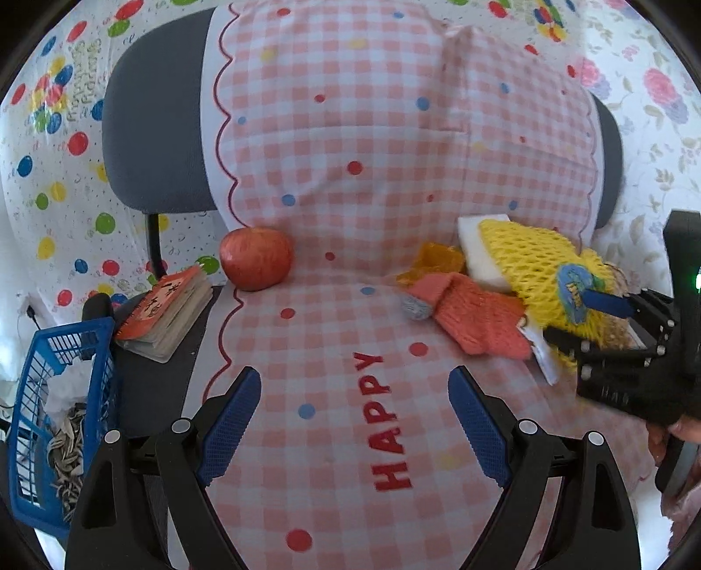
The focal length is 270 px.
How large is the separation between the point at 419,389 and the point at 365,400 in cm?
4.1

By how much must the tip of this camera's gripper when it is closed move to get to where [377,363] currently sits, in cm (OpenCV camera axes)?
(1.9, 1.5, 7.5)

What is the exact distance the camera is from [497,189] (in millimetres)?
283

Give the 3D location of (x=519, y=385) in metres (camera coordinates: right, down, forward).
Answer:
(0.139, 0.072, 0.186)

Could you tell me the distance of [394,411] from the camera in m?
0.173

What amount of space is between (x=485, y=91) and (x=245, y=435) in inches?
15.80

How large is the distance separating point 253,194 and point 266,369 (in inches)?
7.04

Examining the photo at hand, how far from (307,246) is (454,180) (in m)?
0.189

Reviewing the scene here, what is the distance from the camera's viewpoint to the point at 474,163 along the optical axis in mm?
260

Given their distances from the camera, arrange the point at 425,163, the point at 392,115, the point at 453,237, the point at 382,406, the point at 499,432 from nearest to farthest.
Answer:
1. the point at 499,432
2. the point at 382,406
3. the point at 392,115
4. the point at 425,163
5. the point at 453,237

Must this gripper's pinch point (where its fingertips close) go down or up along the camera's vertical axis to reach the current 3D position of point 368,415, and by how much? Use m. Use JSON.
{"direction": "down", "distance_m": 0.044}

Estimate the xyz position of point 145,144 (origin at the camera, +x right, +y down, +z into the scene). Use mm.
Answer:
(-226, -168, 192)

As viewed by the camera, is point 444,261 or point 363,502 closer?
point 363,502

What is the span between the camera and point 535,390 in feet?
0.589

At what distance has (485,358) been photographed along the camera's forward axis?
0.694ft

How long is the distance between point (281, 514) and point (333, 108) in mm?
320

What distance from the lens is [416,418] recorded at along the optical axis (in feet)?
0.550

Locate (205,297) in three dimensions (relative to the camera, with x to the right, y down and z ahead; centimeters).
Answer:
(-15.4, -0.1, 25.2)

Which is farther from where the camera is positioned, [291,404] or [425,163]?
[425,163]

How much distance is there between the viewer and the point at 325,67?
187 millimetres

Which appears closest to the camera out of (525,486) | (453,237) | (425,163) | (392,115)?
(525,486)

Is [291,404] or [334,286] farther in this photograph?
[334,286]

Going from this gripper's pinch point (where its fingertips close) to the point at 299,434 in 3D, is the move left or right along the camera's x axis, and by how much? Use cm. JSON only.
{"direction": "left", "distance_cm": 3.5}

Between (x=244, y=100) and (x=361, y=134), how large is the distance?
12.3 centimetres

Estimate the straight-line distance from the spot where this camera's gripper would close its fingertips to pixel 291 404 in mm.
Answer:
75

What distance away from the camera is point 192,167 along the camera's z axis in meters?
0.222

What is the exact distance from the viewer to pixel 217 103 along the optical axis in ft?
0.627
